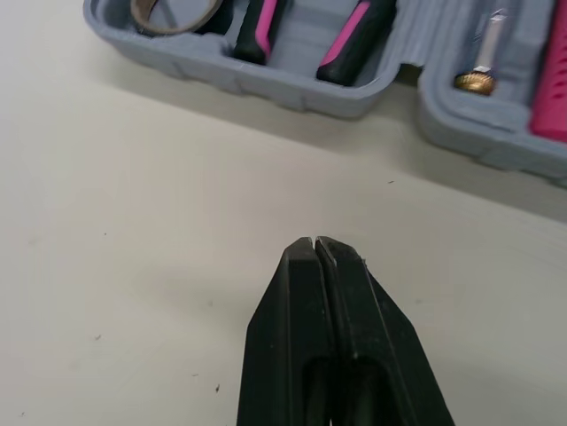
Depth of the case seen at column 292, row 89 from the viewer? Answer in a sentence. The case seen at column 292, row 89 sits about 121 millimeters away.
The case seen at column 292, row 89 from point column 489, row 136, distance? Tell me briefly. approx 66 millimeters
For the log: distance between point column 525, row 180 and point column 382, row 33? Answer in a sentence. The distance is about 74 millimeters.
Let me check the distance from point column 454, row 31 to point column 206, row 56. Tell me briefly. Looks like 87 millimeters.
